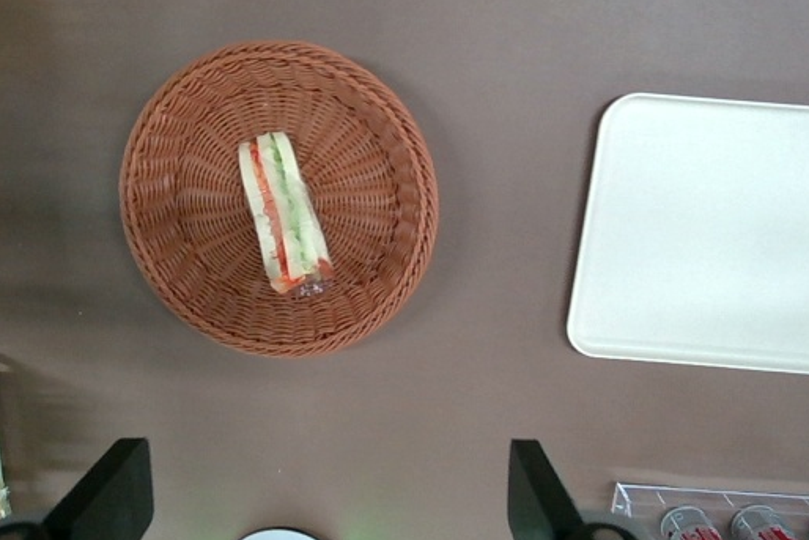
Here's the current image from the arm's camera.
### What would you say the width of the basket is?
Approximately 29.1 cm

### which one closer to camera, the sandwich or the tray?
The sandwich

